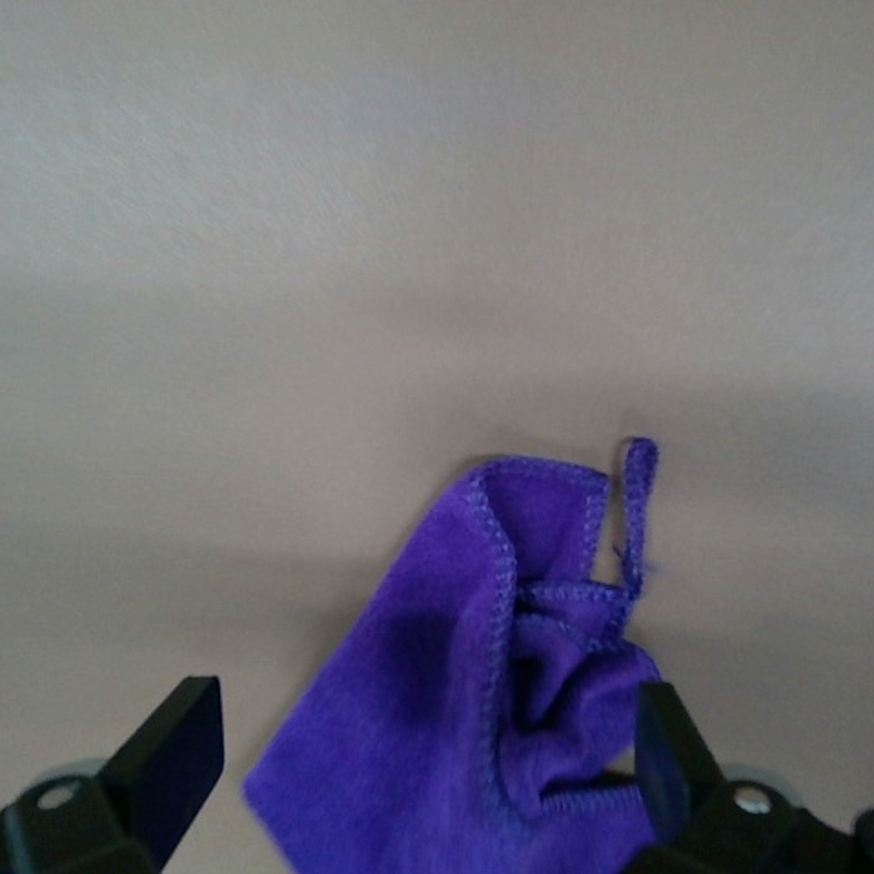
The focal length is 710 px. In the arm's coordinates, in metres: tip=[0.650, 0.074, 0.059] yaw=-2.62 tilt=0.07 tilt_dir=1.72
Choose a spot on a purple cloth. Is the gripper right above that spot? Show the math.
Purple cloth: at (452, 738)
Going straight down, the gripper lands at: (449, 611)
Gap right in the picture ~ 0.001 m
Gap up in the picture ~ -0.033 m
Picture right, in the arm's axes = (cos(yaw), sin(yaw)) = (cos(-2.62), sin(-2.62)) = (-0.867, -0.498)
Picture up, in the arm's axes = (-sin(yaw), cos(yaw)) = (0.498, -0.867)
Move = gap right * picture right + gap up * picture up = 0.001 * (-0.867, -0.498) + (-0.033) * (0.498, -0.867) = (-0.017, 0.028) m
Target = tip + move = (0.650, 0.074) + (-0.017, 0.028) = (0.633, 0.102) m
Length of the move = sqrt((-0.017)**2 + 0.028**2) = 0.033 m
Lined up (within 0.02 m)? 0.033 >= 0.02, so no
